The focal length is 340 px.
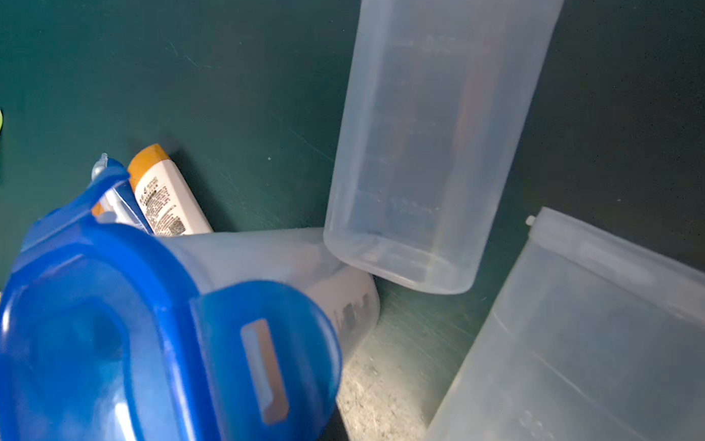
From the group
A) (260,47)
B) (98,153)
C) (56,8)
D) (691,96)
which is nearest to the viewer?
(691,96)

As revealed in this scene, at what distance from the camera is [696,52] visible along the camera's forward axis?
16.0 centimetres

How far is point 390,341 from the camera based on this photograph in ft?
0.662

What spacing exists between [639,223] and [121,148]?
1.149 ft

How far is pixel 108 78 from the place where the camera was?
0.280m

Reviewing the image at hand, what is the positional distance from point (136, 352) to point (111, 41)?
0.329 metres

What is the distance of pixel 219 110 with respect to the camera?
0.785 ft

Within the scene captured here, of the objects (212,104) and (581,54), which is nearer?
(581,54)

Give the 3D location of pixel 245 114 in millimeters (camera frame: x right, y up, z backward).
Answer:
(-77, 70, -231)

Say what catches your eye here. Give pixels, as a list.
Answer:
- open jar [596, 402]

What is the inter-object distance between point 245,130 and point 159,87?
0.097 metres

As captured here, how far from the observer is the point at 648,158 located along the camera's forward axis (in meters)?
0.166

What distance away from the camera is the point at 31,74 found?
0.324 meters

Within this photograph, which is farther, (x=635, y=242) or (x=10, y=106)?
(x=10, y=106)

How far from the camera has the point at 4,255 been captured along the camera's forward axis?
0.343 metres

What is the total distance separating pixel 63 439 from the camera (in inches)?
2.84

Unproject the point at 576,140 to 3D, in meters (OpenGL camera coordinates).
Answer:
(0.101, 0.035, -0.173)

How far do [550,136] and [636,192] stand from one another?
4.0 cm
